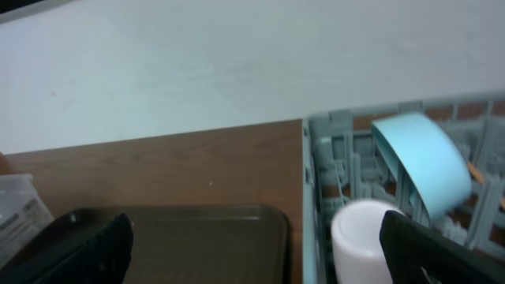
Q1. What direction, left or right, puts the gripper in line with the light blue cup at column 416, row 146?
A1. right

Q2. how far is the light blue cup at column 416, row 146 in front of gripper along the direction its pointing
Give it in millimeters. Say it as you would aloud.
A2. one hundred thirty-eight millimetres

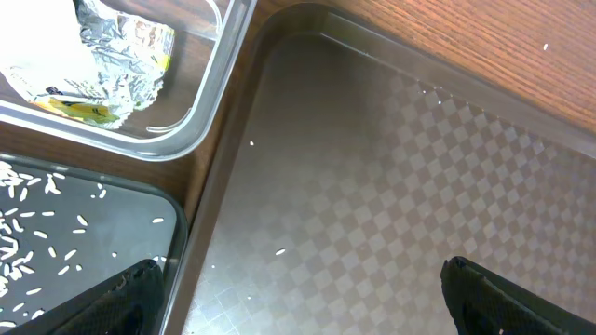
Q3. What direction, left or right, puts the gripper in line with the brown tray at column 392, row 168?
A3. right

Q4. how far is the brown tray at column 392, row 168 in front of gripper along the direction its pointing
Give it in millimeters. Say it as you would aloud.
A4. one hundred forty-two millimetres

